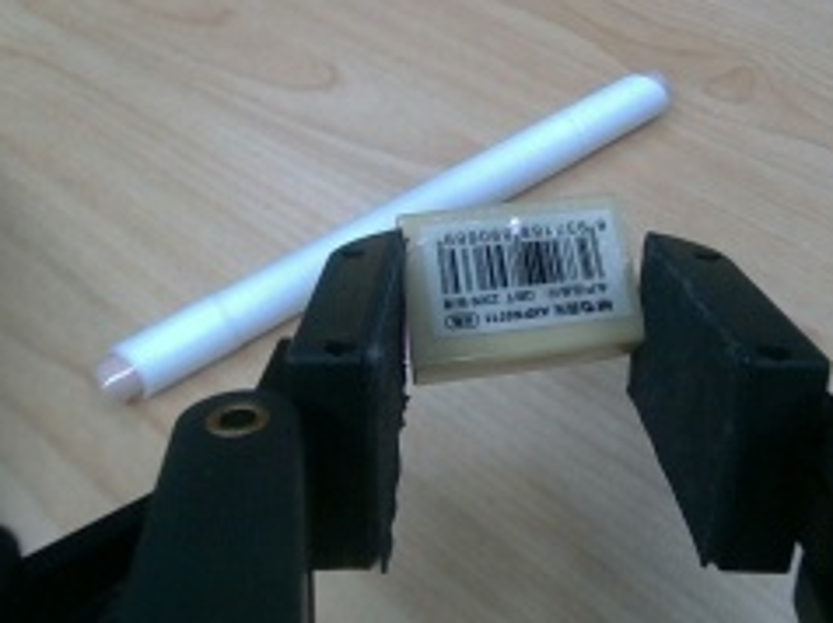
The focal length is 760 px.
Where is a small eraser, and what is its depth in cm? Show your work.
Position in the image: (519, 288)
Edges: (512, 208), (528, 365)
Size in pixels = √((528 − 512)² + (365 − 208)²) = 158 px
Real size ≈ 2.2 cm
Depth = focal length × real size ÷ size in pixels = 760 × 2.2 ÷ 158 = 10.6 cm
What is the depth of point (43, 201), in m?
0.188
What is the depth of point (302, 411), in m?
0.074
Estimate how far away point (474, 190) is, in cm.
17.7
